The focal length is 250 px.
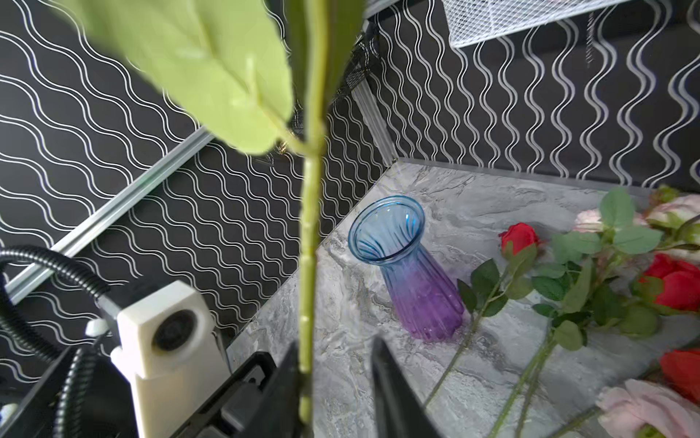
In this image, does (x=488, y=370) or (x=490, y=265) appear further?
(x=490, y=265)

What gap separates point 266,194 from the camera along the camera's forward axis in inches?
25.69

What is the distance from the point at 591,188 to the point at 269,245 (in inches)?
27.69

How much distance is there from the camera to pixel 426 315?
34.5 centimetres

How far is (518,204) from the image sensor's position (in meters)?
0.474

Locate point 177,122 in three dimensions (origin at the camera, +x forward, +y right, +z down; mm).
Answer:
(508, -331, -176)

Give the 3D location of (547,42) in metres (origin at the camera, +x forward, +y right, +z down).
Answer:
(0.380, 0.328, -0.248)

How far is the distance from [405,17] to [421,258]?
482 mm

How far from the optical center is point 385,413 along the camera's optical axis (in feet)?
0.199

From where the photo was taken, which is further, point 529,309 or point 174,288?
point 529,309

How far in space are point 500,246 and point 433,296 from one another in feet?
0.652

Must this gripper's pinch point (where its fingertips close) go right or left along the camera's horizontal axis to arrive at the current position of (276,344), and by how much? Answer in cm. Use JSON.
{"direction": "left", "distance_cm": 13.6}

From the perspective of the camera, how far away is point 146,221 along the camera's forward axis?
51.9cm

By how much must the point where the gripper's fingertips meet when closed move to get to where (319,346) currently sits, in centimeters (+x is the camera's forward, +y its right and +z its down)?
(40.0, -3.6, 20.3)

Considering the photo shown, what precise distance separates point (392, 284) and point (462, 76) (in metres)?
0.440

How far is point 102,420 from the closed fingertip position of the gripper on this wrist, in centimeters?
17.6

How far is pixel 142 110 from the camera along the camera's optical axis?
473 millimetres

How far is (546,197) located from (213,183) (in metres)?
0.692

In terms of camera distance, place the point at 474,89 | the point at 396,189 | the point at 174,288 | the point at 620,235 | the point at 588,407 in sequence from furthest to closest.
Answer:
the point at 396,189 > the point at 474,89 > the point at 620,235 > the point at 588,407 > the point at 174,288

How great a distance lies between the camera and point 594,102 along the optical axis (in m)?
0.384

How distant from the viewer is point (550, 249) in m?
0.394

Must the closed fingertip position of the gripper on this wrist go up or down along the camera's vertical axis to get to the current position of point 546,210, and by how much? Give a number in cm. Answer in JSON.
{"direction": "up", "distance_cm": 5.3}

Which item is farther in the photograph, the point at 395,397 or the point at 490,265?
the point at 490,265

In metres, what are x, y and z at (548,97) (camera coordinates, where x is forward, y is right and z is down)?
(0.423, 0.367, -0.187)

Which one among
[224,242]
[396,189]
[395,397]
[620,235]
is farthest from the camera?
[396,189]

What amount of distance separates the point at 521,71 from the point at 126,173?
758 mm

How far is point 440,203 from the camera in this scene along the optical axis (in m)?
0.579
